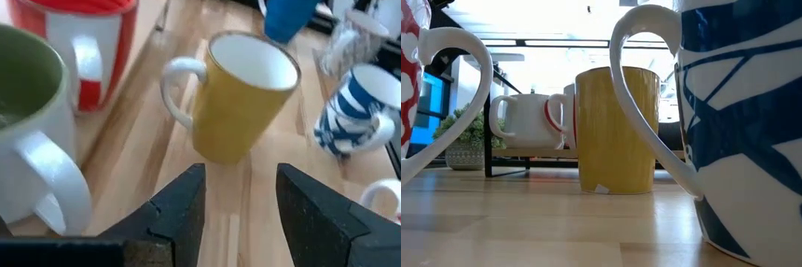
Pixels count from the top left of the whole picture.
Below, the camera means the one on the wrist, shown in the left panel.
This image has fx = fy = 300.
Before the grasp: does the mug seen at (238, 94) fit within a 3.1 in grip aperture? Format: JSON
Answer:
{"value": false}
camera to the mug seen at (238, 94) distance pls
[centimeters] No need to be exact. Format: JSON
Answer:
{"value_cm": 26}
